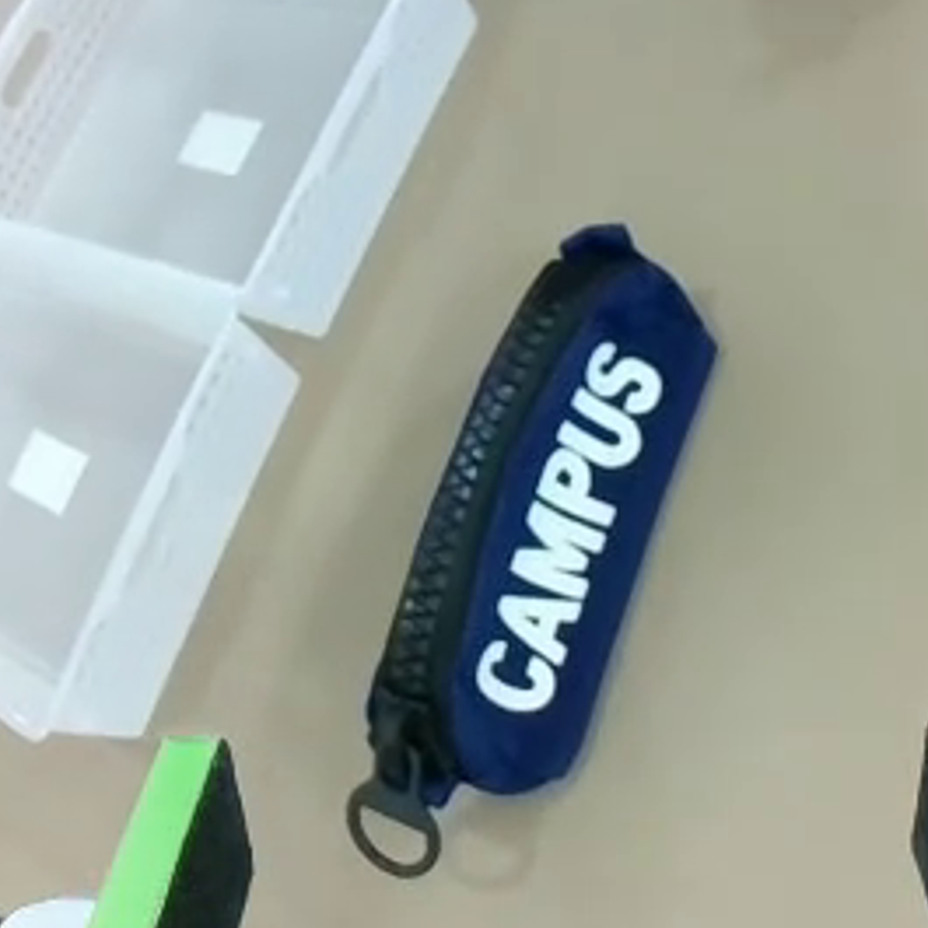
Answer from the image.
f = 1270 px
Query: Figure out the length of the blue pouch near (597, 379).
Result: 0.249 m.
